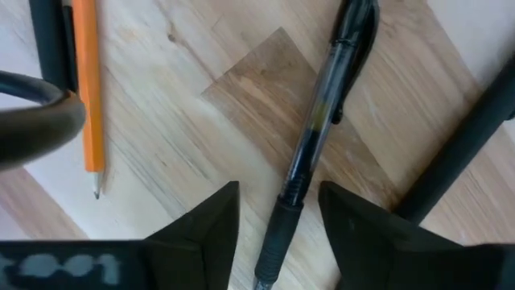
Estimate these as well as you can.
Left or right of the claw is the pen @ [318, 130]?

Right

